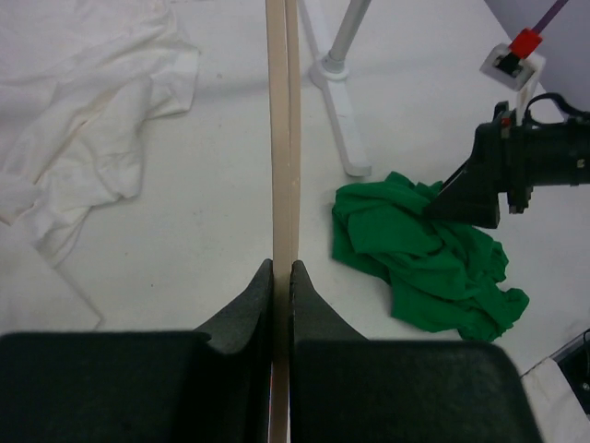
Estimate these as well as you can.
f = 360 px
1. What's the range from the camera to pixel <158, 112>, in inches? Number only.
17.8
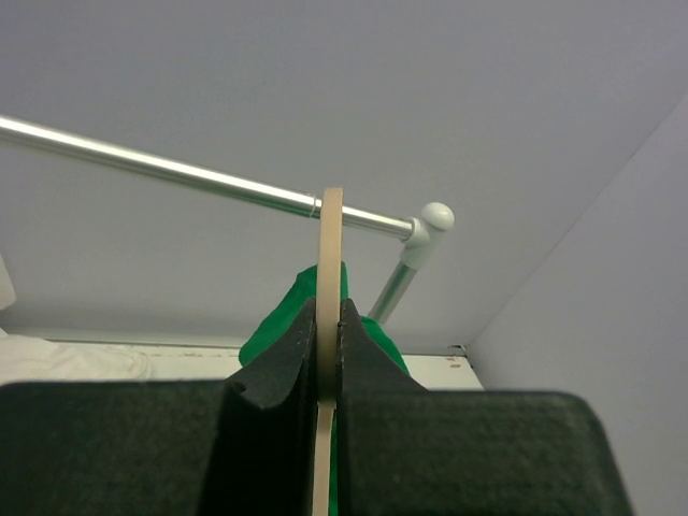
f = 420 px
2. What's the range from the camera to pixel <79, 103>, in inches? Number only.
17.1
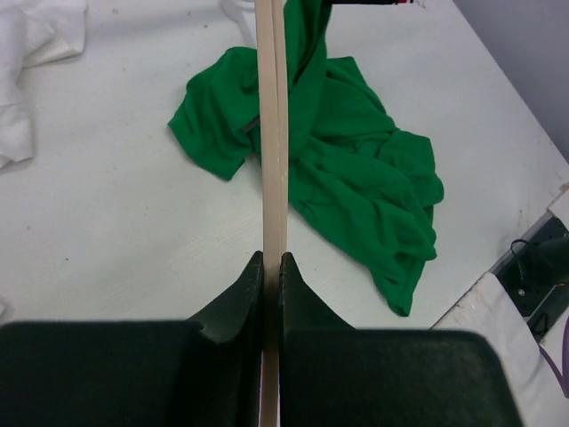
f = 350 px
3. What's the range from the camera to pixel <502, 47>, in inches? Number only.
27.4
